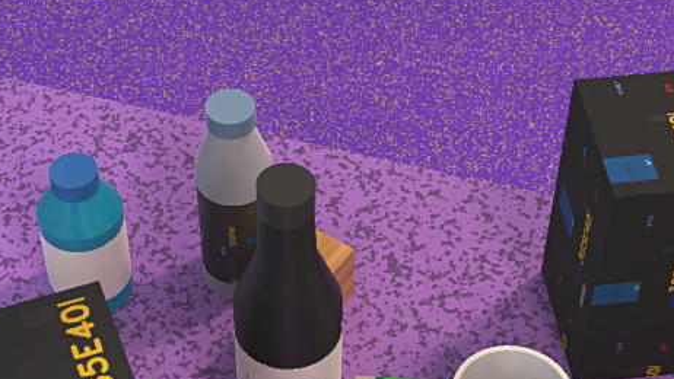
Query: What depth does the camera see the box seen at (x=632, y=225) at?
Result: about 87.9cm
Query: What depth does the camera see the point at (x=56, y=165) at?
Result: about 95.7cm
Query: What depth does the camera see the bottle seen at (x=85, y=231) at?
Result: about 96.1cm
